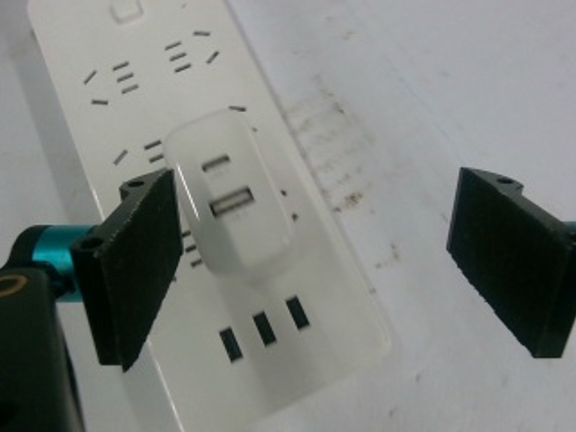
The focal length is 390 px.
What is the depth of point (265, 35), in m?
0.214
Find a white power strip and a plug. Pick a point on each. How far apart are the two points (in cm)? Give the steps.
White power strip: at (269, 328), depth ≈ 14.9 cm
Plug: at (233, 206), depth ≈ 16.0 cm
Difference across the image ≈ 4.9 cm
Depth difference = 16.0 - 14.9 = 1.1 cm
Distance = √(difference across the image² + depth difference²) = √(4.9² + 1.1²) = 5.0 cm
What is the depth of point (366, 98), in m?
0.205
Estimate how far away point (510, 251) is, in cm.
8.6
